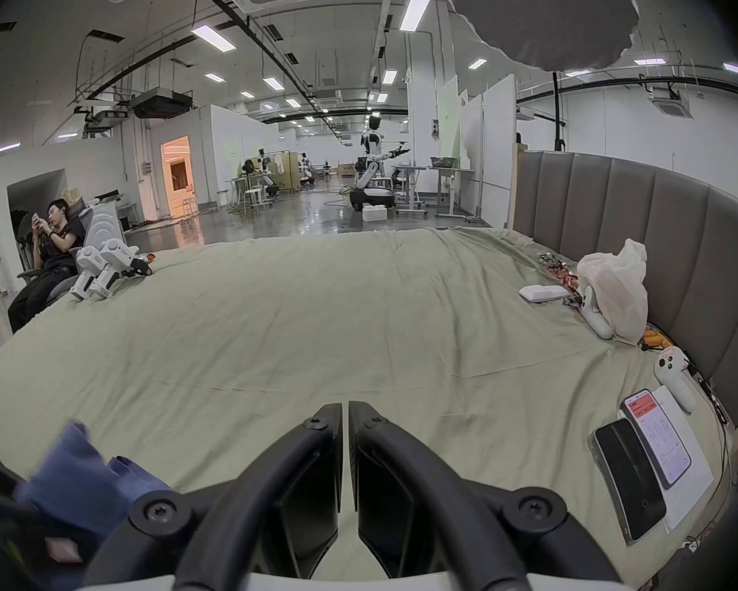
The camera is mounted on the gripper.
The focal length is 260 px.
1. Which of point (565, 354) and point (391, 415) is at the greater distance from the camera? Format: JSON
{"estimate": "point (565, 354)"}
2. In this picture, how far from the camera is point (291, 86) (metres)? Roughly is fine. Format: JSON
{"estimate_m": 5.51}
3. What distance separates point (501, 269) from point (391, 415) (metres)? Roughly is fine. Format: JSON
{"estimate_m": 0.52}
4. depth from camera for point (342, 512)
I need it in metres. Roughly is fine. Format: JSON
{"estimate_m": 0.18}
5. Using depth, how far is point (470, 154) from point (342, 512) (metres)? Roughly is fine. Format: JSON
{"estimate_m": 4.06}
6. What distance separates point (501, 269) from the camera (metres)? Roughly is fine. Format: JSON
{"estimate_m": 0.63}
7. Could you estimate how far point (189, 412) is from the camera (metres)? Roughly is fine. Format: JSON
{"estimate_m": 0.26}
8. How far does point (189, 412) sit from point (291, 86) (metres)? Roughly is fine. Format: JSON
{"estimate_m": 8.23}
